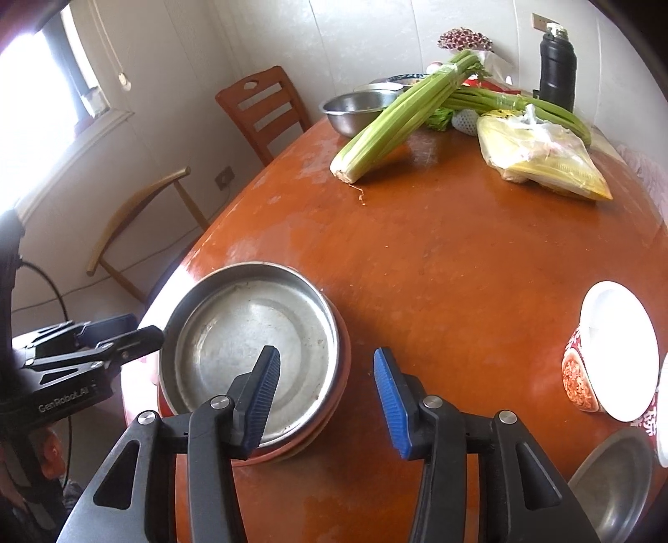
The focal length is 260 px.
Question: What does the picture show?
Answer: A robot gripper reaches over a glossy reddish-brown table holding metal dishes, celery, a plastic bag of food, paper containers and a black bottle, with wooden chairs nearby.

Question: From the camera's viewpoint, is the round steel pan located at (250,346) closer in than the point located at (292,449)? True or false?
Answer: False.

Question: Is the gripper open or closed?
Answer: It's open.

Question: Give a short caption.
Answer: Gripper over a kitchen table with celery and metal dishes.

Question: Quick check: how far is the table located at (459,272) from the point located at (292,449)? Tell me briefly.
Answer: Just about 19.3 cm.

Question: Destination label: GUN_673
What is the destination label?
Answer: GUN_673

